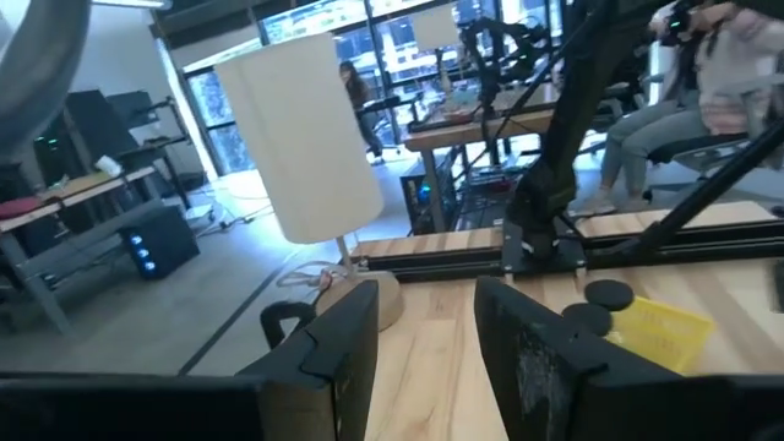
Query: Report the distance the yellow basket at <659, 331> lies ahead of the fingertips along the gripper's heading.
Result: Around 0.270 m to go.
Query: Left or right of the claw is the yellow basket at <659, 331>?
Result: Right, I think.
